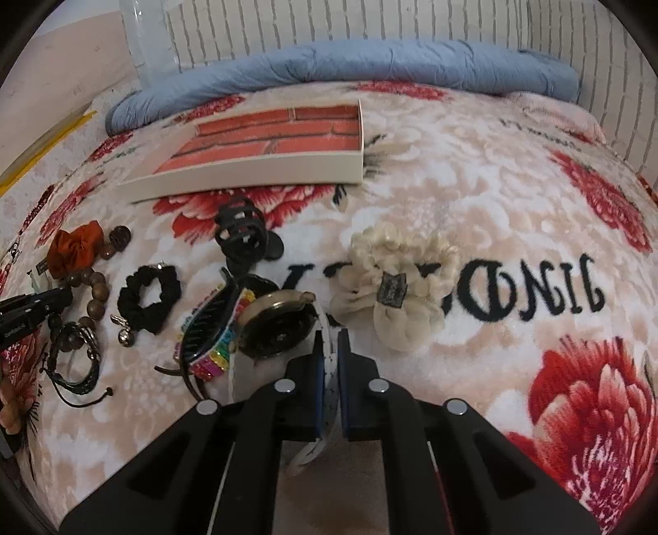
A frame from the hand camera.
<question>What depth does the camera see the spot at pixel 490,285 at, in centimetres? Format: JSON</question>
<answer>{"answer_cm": 14.8}</answer>
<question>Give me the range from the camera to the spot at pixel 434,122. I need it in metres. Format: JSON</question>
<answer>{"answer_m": 0.341}</answer>
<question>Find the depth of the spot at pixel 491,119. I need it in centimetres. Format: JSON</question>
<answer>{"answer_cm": 38.9}</answer>
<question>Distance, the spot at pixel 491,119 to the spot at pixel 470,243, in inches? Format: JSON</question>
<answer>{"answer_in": 17.4}</answer>
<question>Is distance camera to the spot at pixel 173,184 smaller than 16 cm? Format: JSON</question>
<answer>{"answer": false}</answer>
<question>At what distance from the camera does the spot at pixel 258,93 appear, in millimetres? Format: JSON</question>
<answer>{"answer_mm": 644}</answer>
